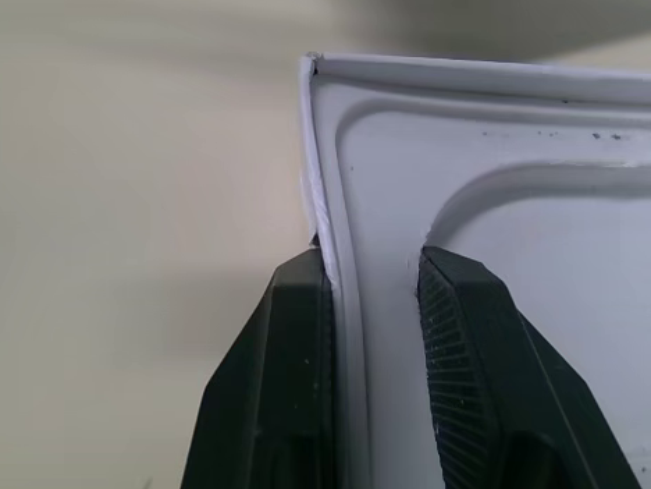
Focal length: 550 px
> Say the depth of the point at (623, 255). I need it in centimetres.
11.5 cm
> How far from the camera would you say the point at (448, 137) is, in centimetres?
11.2 cm
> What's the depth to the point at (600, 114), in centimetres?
11.9 cm
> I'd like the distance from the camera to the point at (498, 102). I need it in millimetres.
116 mm
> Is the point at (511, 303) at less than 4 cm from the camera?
no
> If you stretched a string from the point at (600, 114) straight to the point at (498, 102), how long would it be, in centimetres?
2.3 cm
